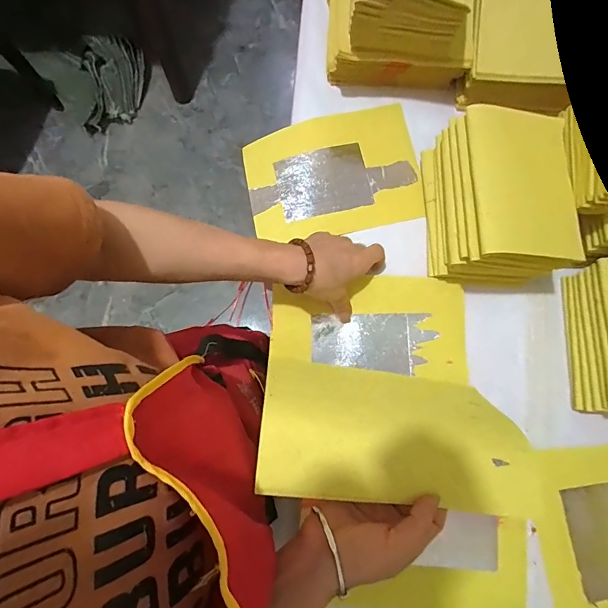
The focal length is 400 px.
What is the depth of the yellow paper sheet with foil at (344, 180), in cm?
50.8
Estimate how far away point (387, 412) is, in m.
0.318
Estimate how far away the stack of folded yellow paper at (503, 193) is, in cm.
44.1
